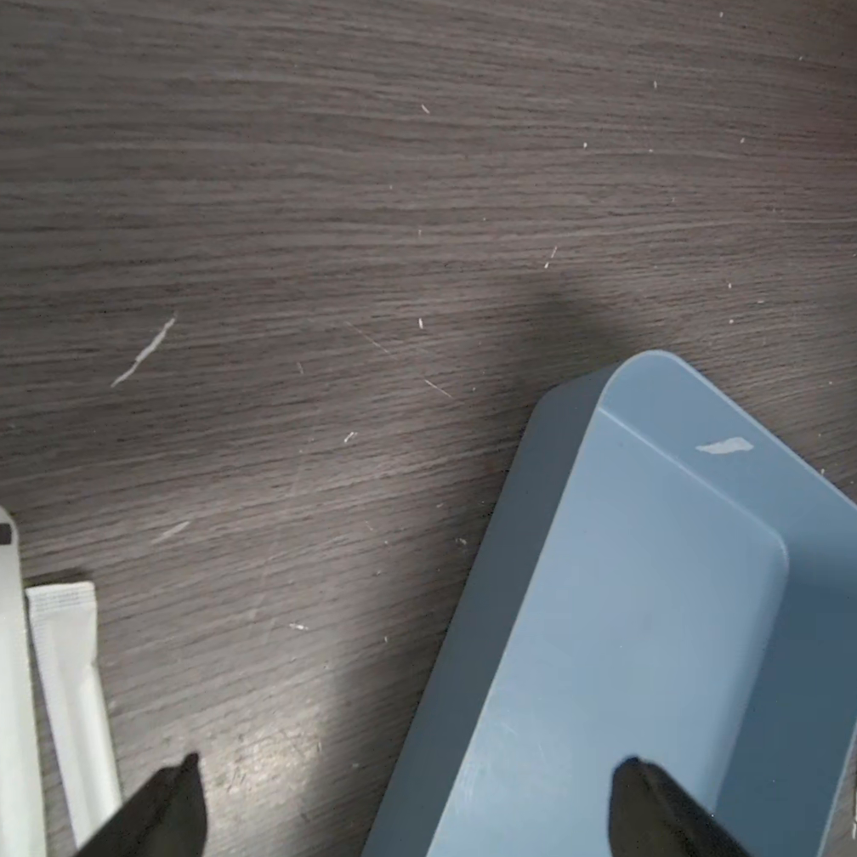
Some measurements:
the blue-grey storage box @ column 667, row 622 horizontal offset from tool tip	Right: 114 mm
the blue-grey storage box approach-axis distance ahead of gripper	123 mm
